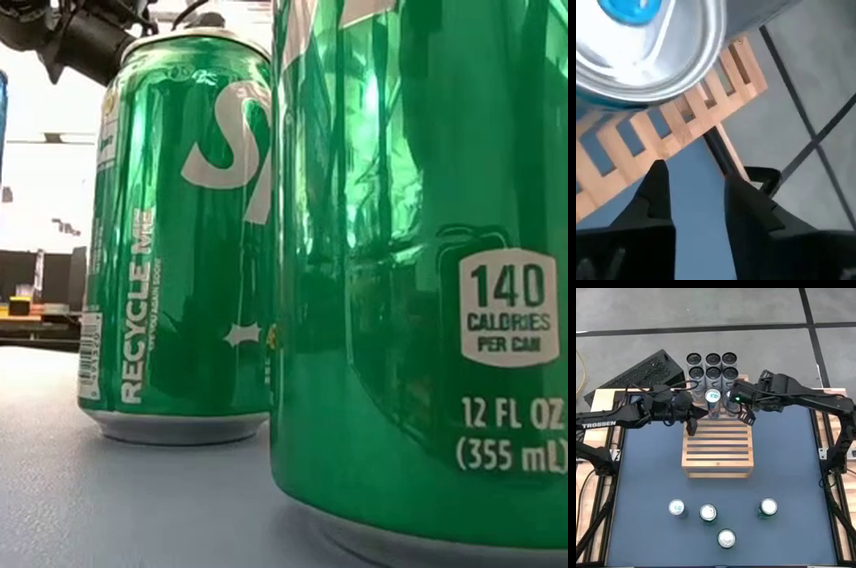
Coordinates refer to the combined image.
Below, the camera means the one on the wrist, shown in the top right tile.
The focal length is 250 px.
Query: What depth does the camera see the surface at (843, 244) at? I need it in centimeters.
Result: 4.1 centimeters
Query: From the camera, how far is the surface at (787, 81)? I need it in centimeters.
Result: 169.2 centimeters
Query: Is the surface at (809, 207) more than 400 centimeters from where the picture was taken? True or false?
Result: False
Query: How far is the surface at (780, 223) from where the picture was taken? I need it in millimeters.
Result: 73 millimeters
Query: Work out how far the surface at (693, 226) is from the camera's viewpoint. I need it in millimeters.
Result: 375 millimeters
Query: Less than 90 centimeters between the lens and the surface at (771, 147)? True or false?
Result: False
